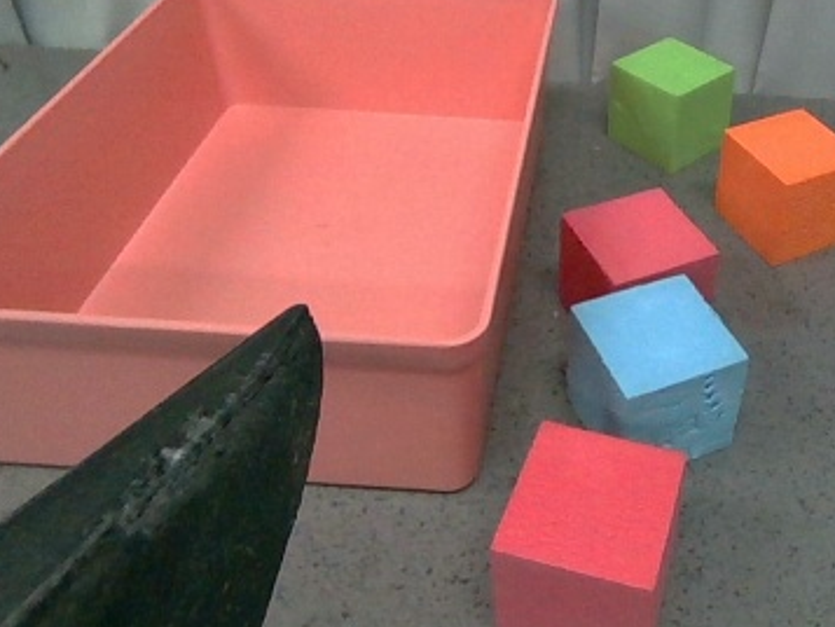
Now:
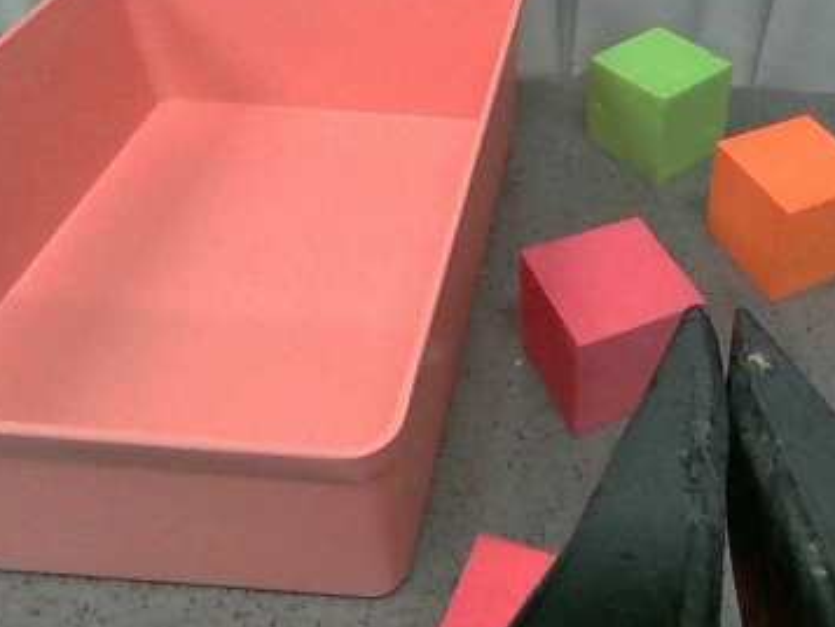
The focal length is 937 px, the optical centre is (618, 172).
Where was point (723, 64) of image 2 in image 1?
[728, 68]
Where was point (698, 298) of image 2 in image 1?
[714, 250]
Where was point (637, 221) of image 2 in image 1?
[659, 191]
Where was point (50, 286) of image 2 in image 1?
[150, 255]
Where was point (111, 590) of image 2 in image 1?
hidden
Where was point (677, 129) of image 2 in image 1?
[688, 123]
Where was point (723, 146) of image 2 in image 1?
[730, 133]
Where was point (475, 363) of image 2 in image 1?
[521, 314]
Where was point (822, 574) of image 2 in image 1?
on the gripper
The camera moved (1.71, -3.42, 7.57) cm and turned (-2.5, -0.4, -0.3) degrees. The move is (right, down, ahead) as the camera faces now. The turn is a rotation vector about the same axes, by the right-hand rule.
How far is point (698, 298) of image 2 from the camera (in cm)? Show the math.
Same point in image 1: (714, 250)
Lens distortion: small
With the camera's turn undone = (714, 250) rotated by (2.5, 0.4, 0.3) degrees = (720, 210)
Disparity in y = 210 - 298 = -88 px
Pixels from centre = 210 - 172 = 38 px
Depth = (focal length · move down - pixels from centre · move ahead) / disparity = (937 · (-3.42) - 38 · 7.57) / (-88) = (-3204.54 - 287.66) / (-88) = -3492.2 / (-88) = 39.7 cm
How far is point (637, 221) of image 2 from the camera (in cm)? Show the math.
Same point in image 1: (659, 191)
Lens distortion: small
With the camera's turn undone = (659, 191) rotated by (2.5, 0.4, 0.3) degrees = (666, 150)
Disparity in y = 150 - 221 = -71 px
Pixels from centre = 150 - 172 = -22 px
Depth = (focal length · move down - pixels from centre · move ahead) / disparity = (937 · (-3.42) - (-22) · 7.57) / (-71) = (-3204.54 - (-166.54)) / (-71) = -3038 / (-71) = 42.8 cm
